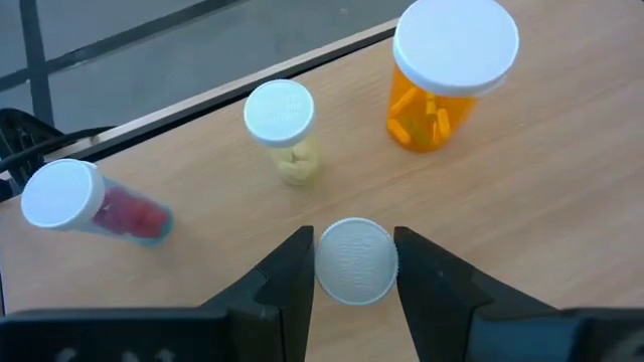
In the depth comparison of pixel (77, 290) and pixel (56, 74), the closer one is pixel (77, 290).
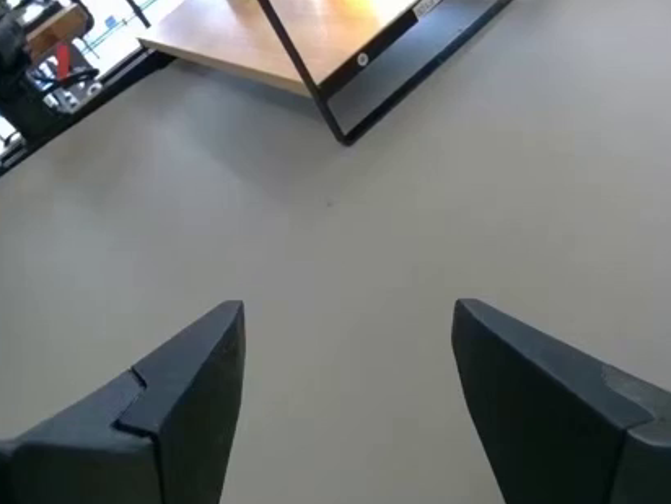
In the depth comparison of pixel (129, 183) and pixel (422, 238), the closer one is pixel (422, 238).
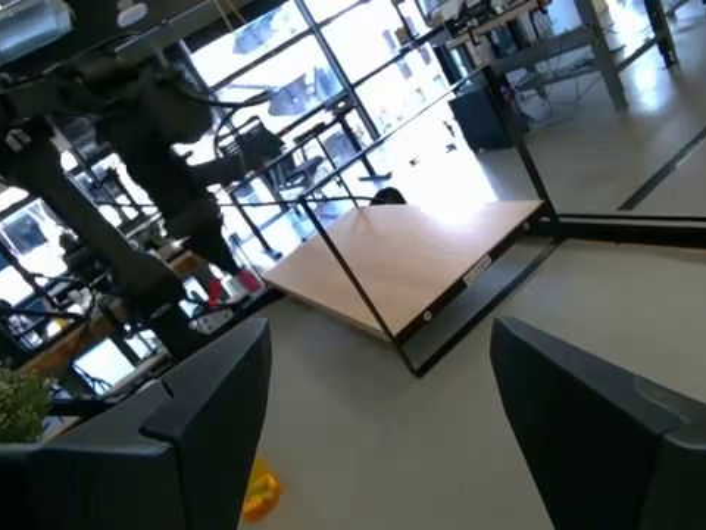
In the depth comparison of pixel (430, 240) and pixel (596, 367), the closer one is pixel (596, 367).
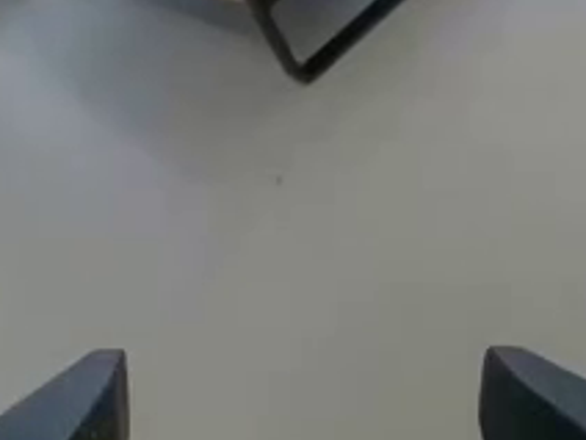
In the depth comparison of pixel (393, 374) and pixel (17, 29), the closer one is pixel (393, 374).
